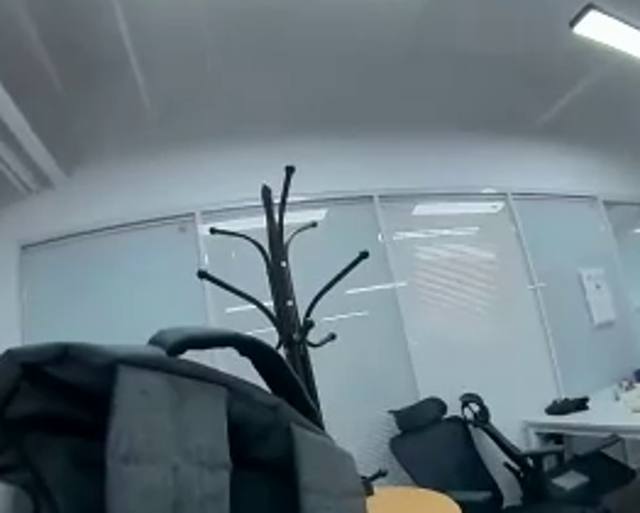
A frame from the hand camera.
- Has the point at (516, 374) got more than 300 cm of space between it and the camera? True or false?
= False.
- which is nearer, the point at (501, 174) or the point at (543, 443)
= point at (543, 443)
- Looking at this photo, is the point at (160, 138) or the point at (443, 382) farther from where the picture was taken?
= point at (160, 138)
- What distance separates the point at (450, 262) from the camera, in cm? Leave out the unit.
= 223
